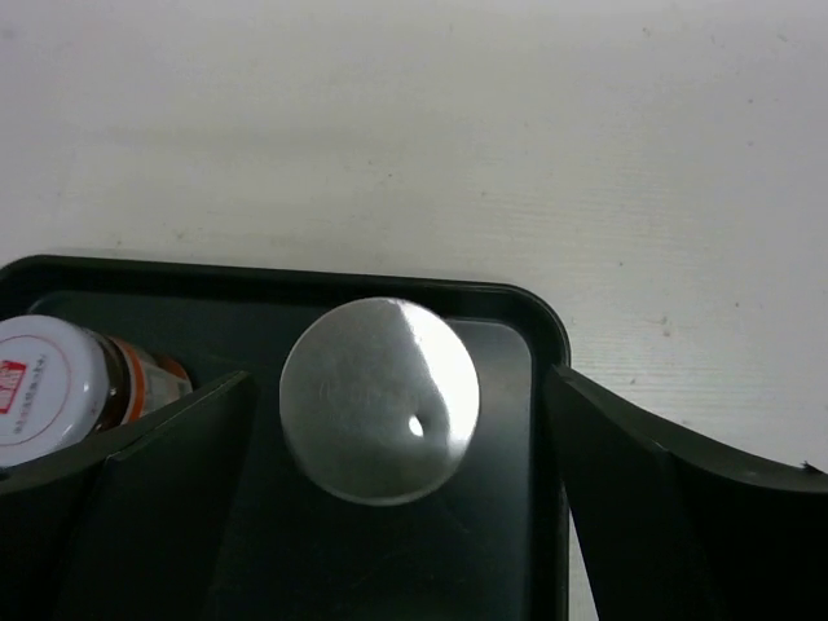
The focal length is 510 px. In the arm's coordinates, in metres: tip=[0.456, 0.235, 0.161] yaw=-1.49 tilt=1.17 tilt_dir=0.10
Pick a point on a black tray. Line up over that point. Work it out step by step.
Black tray: pixel (475, 550)
Spot straight below the gripper: (399, 381)
Gap right in the image ≈ 0.028 m
Gap up in the image ≈ -0.066 m
Image right, in the arm's axes = (cos(yaw), sin(yaw)) = (cos(-1.49), sin(-1.49)) = (0.081, -0.997)
Image up, in the arm's axes = (-sin(yaw), cos(yaw)) = (0.997, 0.081)
Move = gap right × image right + gap up × image up = 0.028 × (0.081, -0.997) + (-0.066) × (0.997, 0.081) = (-0.064, -0.033) m
Target = tip + move = (0.456, 0.235) + (-0.064, -0.033) = (0.392, 0.202) m
Length of the move = √((-0.064)² + (-0.033)²) = 0.072 m
Already lined up (within 0.02 m)? 0.072 ≥ 0.02, so no
